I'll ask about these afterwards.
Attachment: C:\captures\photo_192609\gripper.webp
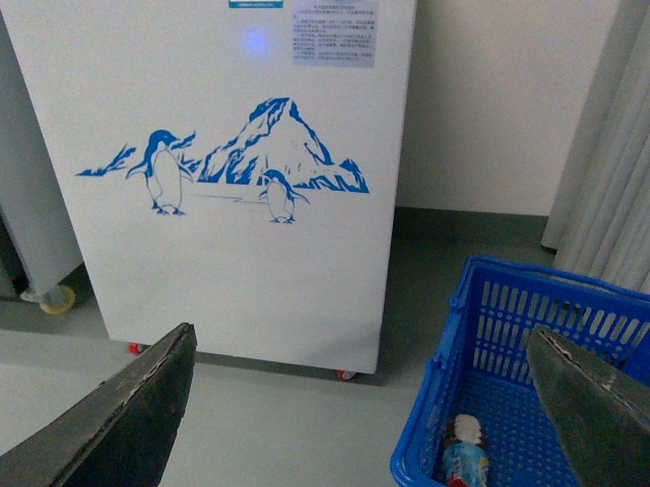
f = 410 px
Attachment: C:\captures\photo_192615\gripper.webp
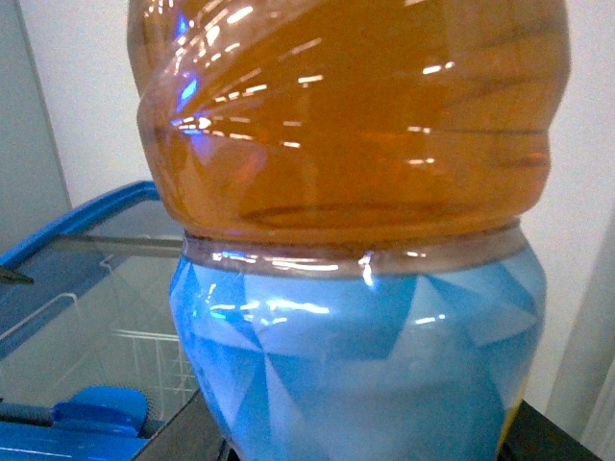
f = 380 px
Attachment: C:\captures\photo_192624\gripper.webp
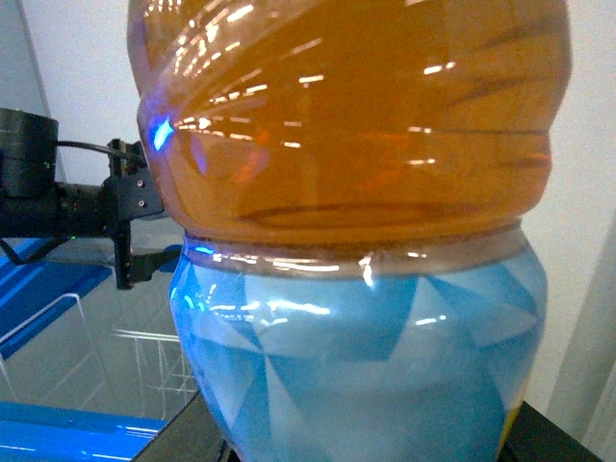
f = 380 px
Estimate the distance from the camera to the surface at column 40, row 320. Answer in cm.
approximately 53 centimeters
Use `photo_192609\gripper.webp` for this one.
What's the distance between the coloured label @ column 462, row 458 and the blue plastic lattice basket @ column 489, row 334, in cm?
approximately 22 centimeters
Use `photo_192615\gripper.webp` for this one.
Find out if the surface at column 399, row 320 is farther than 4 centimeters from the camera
yes
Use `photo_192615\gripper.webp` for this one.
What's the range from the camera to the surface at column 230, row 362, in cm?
approximately 6 centimeters
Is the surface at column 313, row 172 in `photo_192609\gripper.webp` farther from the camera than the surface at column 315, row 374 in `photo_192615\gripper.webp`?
yes
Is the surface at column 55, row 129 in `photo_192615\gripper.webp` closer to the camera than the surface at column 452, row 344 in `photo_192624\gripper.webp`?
no
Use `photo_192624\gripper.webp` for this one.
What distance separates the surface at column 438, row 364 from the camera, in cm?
approximately 7 centimeters
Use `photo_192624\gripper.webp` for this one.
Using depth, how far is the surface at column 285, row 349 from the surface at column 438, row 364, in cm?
approximately 3 centimeters
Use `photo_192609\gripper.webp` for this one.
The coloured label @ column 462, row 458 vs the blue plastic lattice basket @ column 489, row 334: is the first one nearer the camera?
yes
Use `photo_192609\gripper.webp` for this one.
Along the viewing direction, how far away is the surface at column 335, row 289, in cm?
approximately 63 centimeters
